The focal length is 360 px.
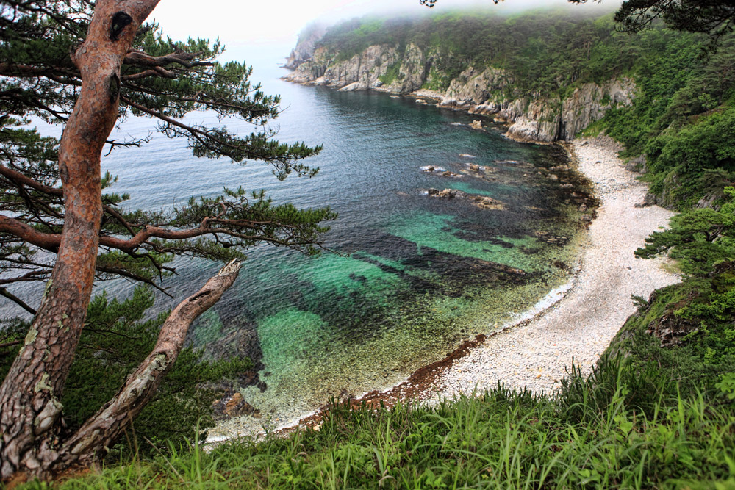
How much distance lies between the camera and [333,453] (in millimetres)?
3635

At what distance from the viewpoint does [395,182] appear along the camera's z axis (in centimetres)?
3869

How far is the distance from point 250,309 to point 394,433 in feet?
56.4

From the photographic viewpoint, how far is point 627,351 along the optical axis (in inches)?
408

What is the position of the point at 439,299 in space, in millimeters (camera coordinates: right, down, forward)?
(4032, 3029, 19984)

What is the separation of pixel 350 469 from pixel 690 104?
152 feet

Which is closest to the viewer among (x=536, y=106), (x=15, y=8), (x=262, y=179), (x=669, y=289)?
(x=15, y=8)

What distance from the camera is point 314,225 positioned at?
31.2 feet

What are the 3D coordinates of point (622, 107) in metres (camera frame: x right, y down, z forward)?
(33.56, -18.06, 47.16)

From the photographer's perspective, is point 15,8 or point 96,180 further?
point 15,8

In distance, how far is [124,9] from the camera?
545 centimetres

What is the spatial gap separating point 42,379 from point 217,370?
568 centimetres

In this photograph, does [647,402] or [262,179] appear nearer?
[647,402]

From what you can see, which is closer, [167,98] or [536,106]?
[167,98]

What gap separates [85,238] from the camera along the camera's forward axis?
4.86m

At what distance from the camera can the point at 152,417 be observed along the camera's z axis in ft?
21.5

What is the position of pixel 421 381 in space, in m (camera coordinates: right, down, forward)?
(2.24, 5.66, 14.86)

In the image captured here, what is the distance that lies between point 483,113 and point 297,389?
68.1m

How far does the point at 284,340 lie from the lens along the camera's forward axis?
1761cm

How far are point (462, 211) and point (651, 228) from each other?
13569 millimetres

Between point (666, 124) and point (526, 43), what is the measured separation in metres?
50.5

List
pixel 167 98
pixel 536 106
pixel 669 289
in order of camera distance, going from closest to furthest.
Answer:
pixel 167 98
pixel 669 289
pixel 536 106

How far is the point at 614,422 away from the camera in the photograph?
368cm
